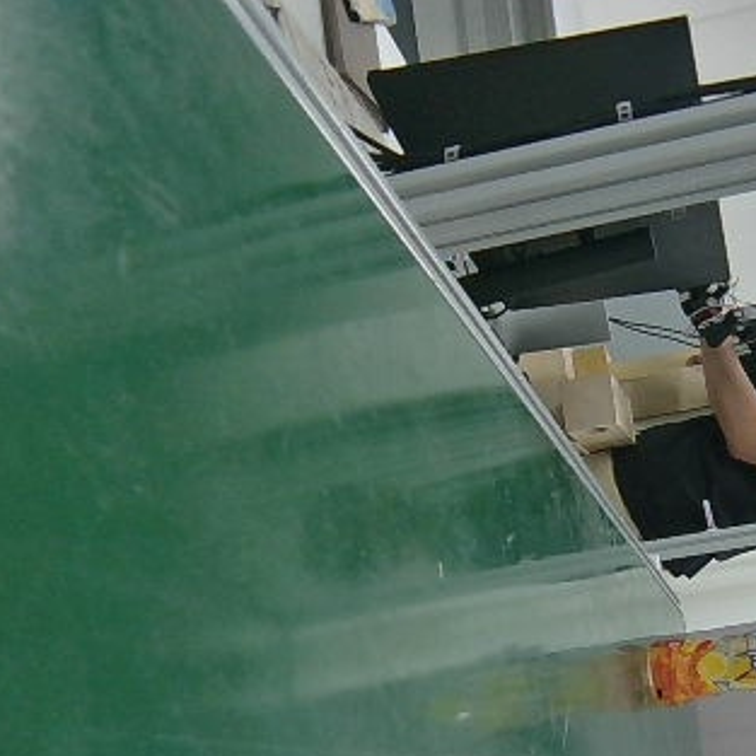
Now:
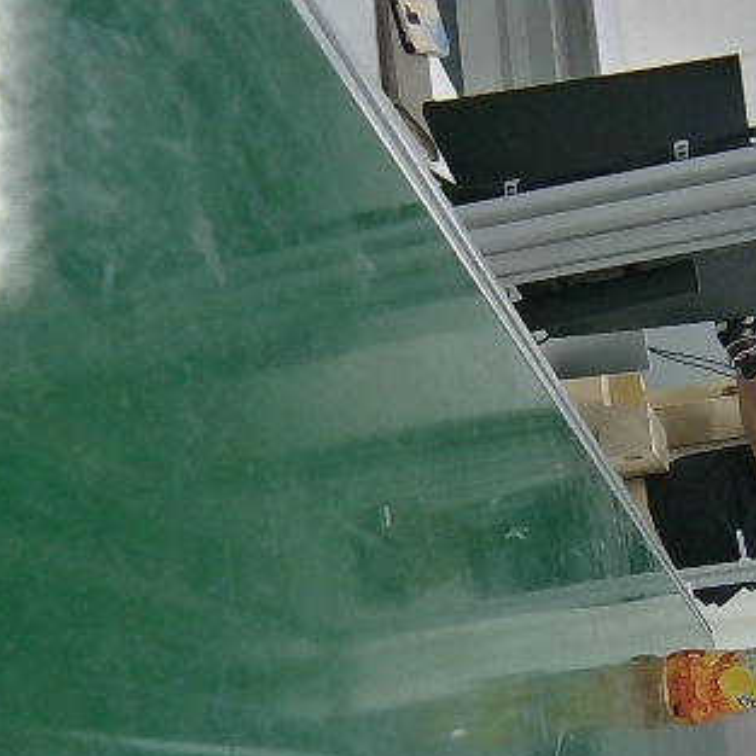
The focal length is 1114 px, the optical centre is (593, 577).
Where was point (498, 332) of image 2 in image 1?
[442, 306]
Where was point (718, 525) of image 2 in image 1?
[685, 496]
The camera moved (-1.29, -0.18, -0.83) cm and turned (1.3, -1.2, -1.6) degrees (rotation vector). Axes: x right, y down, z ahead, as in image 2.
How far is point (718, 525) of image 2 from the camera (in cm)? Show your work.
Match in image 1: (685, 496)
Lens distortion: small
With the camera's turn undone = (685, 496) rotated by (-1.3, 1.2, 1.6) degrees = (710, 524)
Disparity in x = 710 - 718 = -8 px, too small to triangulate
Depth by eye: about 202.1 cm
